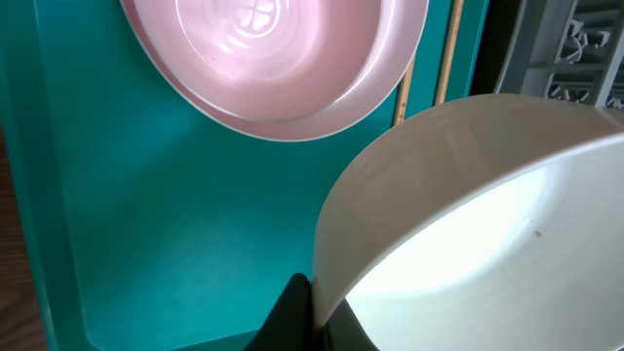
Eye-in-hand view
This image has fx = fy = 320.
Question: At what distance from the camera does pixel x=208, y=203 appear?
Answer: 0.215 m

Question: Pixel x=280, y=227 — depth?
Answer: 0.243 m

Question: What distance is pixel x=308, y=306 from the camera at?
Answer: 0.077 m

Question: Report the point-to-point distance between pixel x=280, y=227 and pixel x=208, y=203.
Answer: 0.058 m

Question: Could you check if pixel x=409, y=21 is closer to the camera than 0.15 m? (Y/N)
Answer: N

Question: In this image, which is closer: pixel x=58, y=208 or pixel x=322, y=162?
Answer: pixel x=58, y=208

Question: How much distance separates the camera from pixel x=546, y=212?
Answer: 0.120 m

